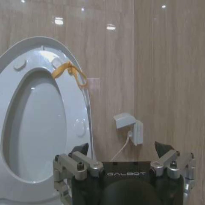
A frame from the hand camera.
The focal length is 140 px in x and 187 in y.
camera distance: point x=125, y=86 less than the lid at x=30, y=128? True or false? False.
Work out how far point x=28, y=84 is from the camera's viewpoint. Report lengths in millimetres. 543 millimetres.
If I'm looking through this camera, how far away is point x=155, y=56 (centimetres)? 57.1 centimetres.
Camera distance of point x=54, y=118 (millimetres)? 550 millimetres.
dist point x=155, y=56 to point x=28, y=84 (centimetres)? 51.6 centimetres.
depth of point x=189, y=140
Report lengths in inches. 14.7 inches.
